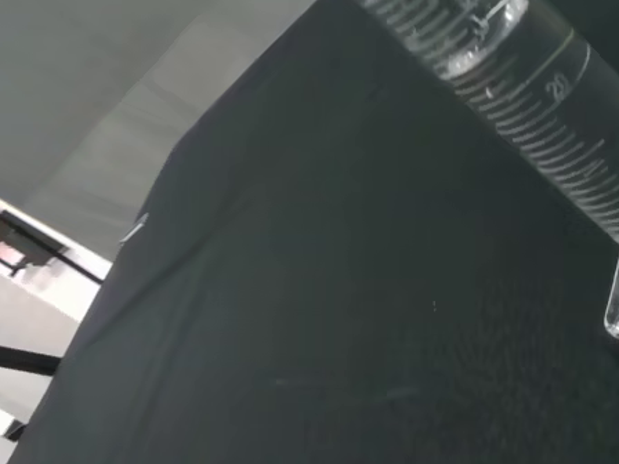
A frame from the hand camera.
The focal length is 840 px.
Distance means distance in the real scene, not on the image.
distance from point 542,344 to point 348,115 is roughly 306 mm
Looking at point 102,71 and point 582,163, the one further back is point 102,71.
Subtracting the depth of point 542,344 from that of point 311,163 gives 283 mm.
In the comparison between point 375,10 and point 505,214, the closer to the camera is point 375,10.
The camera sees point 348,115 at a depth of 534 mm.
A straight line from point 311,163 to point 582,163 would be 350 mm long.
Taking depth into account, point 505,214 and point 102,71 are 1886 mm apart.
